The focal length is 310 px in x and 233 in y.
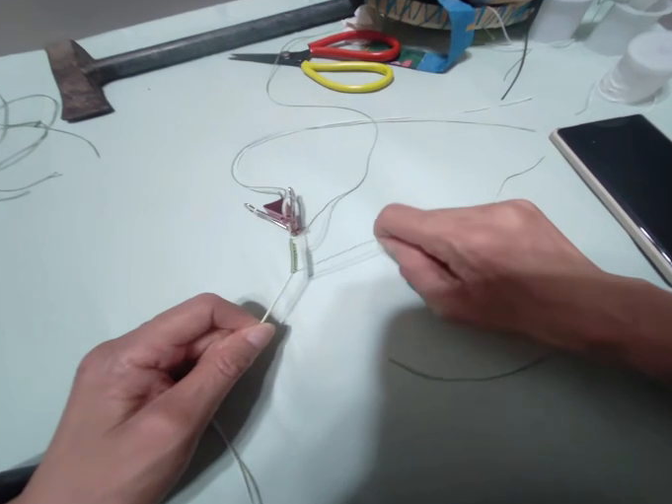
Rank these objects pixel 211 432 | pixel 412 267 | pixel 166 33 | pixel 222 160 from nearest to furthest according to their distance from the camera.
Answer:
pixel 412 267, pixel 211 432, pixel 222 160, pixel 166 33

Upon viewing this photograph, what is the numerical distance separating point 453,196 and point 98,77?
0.349 metres

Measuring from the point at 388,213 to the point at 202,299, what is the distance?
0.104m

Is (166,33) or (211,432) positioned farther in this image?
(166,33)

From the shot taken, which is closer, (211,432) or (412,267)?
(412,267)

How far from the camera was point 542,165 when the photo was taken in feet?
0.695

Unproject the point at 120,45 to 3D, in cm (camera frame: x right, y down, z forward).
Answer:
(-20.9, -26.9, 29.8)

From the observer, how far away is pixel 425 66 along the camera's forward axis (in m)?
0.257

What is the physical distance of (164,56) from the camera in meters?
0.287

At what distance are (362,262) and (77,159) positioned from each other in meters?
0.263

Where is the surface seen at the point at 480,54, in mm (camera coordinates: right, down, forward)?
(137, -246, 254)

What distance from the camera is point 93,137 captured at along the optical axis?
0.276 meters

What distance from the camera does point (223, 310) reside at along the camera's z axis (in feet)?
0.526

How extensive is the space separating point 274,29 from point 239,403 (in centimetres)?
41.1

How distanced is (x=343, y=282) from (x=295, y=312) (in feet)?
0.125

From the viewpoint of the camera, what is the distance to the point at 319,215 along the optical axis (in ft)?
0.730

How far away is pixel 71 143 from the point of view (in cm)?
27.7

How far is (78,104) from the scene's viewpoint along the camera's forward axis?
280mm

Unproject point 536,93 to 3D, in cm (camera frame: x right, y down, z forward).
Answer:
(17.4, -18.1, 23.3)

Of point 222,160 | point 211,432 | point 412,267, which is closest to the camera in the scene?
point 412,267

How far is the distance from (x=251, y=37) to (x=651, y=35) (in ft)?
1.102

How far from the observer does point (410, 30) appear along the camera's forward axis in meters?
0.281
